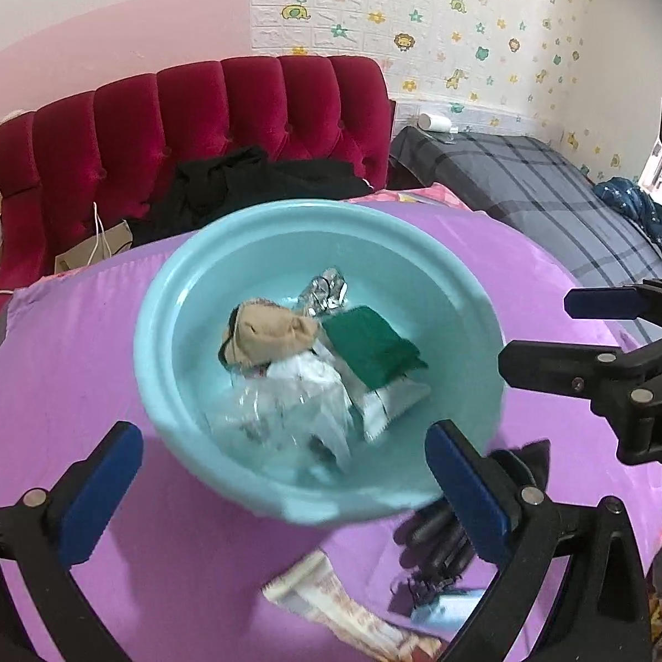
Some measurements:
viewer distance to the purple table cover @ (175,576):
19.6 centimetres
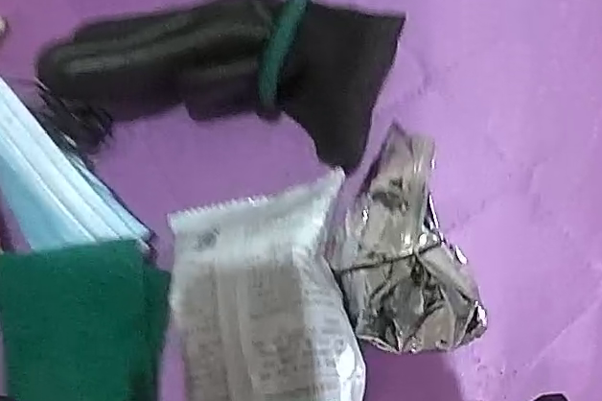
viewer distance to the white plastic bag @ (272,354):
18.4 centimetres
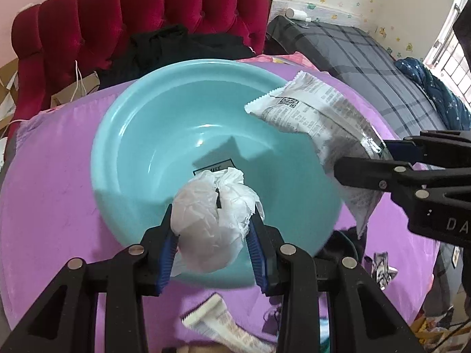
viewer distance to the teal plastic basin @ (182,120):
29.4 centimetres
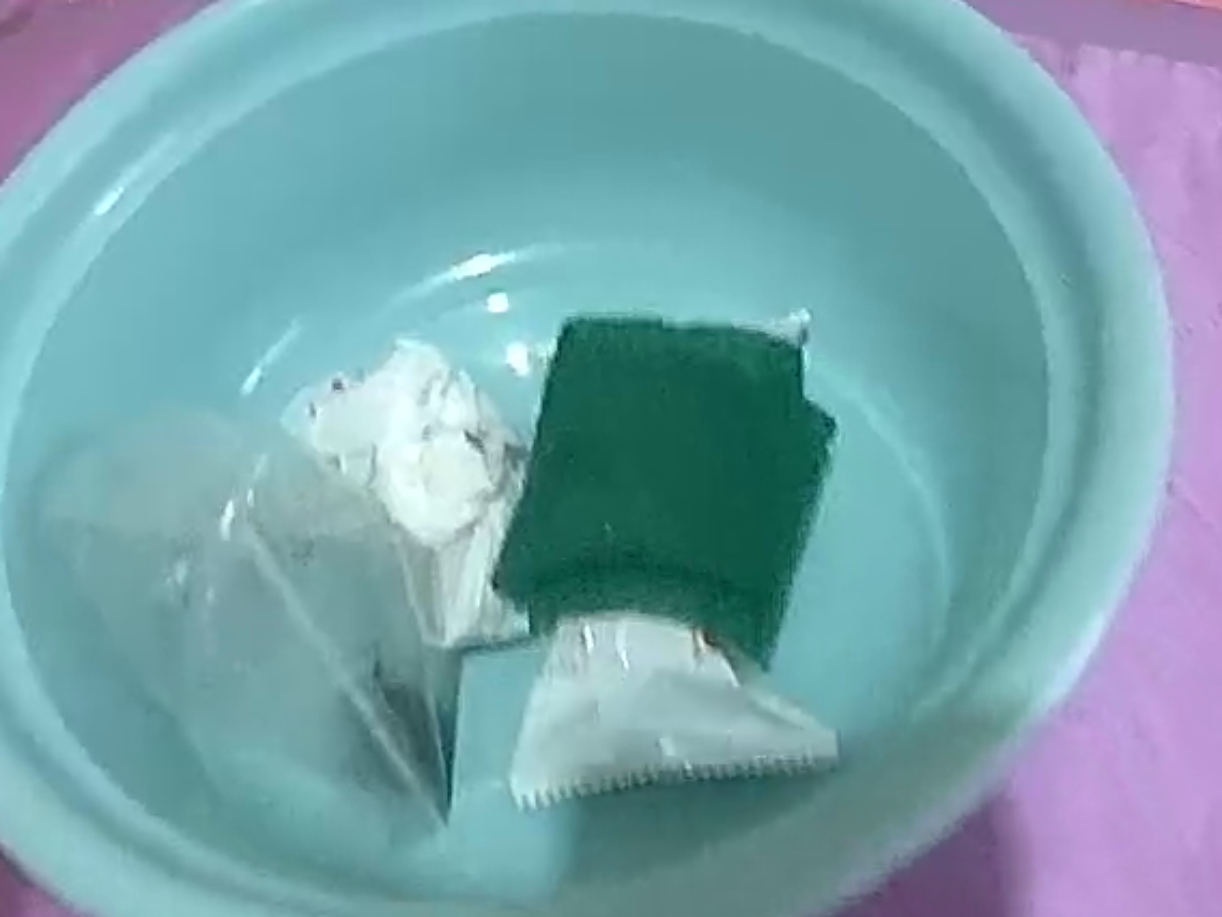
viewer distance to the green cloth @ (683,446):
28.4 centimetres
